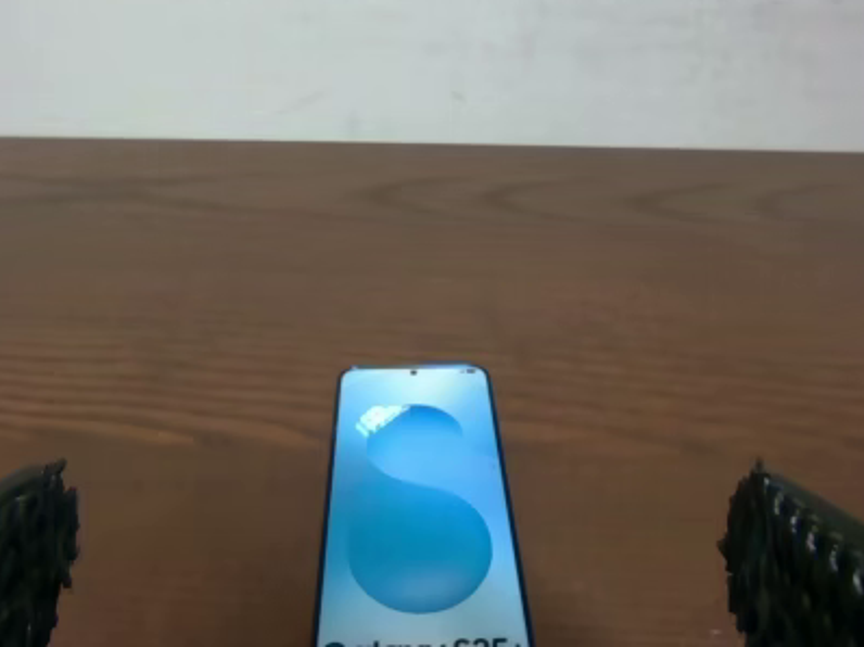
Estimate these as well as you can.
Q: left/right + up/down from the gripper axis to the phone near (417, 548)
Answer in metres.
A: right: 0.004, down: 0.144
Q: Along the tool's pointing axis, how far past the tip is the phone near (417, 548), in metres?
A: 0.120
